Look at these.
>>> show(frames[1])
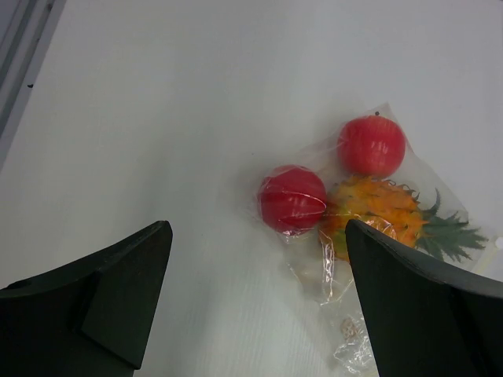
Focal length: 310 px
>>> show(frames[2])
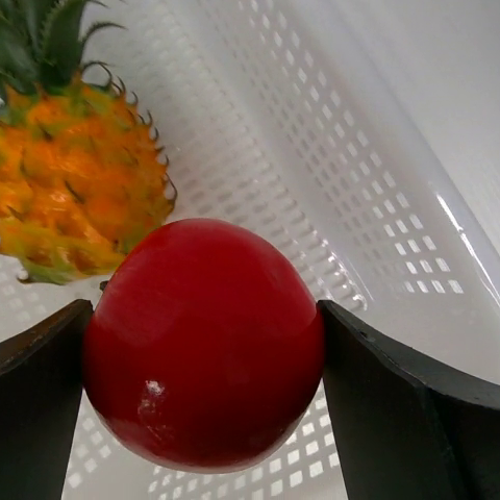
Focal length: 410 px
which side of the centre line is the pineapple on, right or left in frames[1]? right
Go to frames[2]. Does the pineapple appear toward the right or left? left
